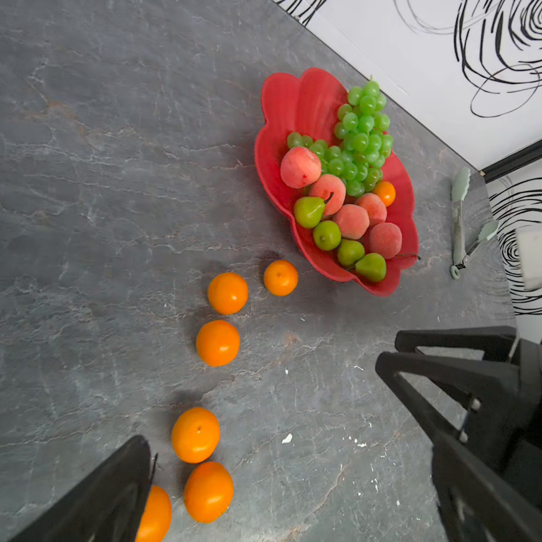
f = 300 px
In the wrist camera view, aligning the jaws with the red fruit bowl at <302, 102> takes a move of 1 centimetre to the right and 10 centimetres up.
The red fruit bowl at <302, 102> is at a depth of 36 centimetres.
